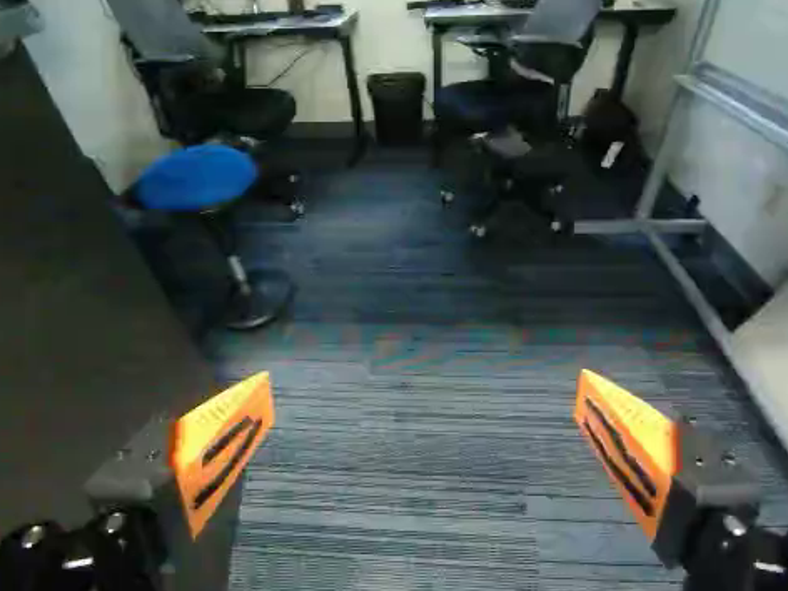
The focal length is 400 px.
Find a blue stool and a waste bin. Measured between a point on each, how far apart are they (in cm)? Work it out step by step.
Blue stool: pixel (196, 182), depth ≈ 110.5 cm
Waste bin: pixel (396, 92), depth ≈ 250.4 cm
Gap across the image ≈ 106.5 cm
Depth gap = 250.4 − 110.5 = 139.9 cm
Distance = √(gap across the image² + depth gap²) = √(106.5² + 139.9²) = 175.8 cm
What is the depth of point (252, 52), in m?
2.639
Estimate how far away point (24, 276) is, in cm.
41.3
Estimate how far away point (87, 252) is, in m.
0.525
